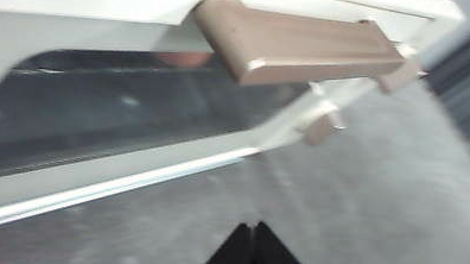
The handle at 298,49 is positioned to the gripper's right.
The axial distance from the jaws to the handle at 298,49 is 2.7 inches.
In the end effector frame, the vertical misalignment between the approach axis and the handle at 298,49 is 1.0 inches up.
